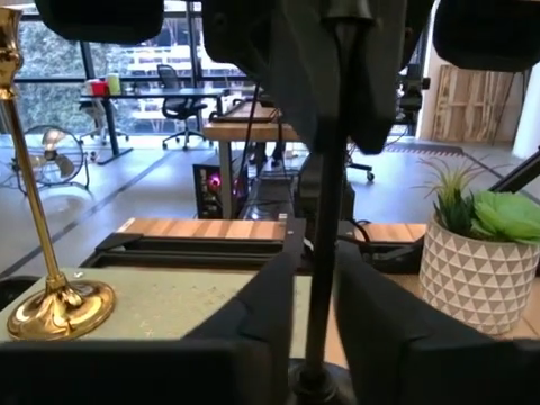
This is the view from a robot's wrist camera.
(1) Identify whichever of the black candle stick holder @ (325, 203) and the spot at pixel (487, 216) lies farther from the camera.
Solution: spot at pixel (487, 216)
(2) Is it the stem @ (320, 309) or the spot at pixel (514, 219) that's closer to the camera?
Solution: stem @ (320, 309)
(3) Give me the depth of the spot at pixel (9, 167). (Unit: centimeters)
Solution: 392.8
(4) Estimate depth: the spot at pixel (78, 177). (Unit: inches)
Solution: 150.7
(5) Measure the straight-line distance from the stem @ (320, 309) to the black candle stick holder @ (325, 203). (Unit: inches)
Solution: 1.4
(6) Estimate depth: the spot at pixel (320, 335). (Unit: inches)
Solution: 4.3
